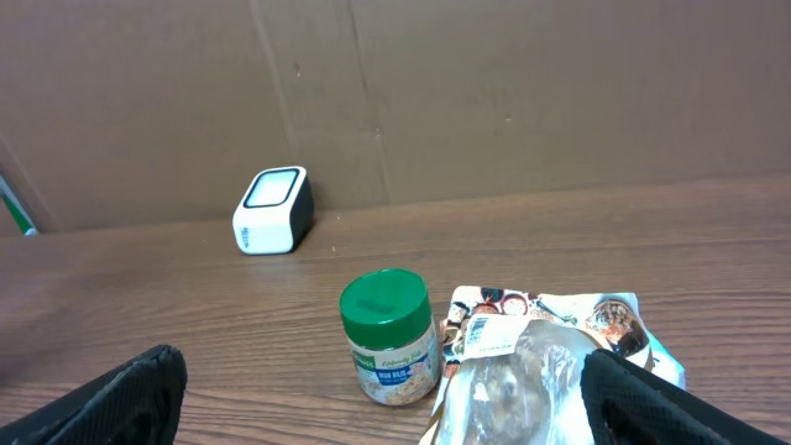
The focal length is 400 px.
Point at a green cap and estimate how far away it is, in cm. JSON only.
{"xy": [386, 308], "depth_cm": 27.8}
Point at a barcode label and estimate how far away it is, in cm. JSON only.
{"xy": [496, 329], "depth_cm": 28.2}
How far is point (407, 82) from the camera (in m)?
0.57
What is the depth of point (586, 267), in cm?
41.4
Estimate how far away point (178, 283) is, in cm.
53.8
